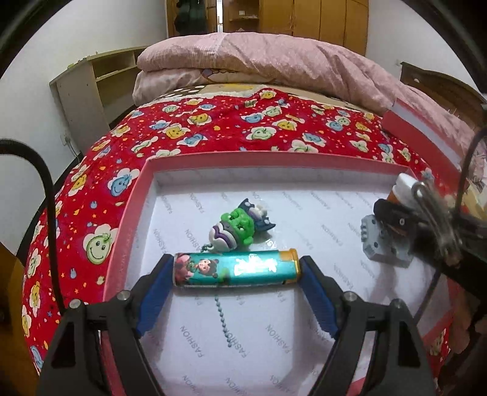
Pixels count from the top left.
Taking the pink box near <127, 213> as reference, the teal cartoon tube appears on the right side in the photo.
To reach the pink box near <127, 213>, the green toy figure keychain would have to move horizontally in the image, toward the left.
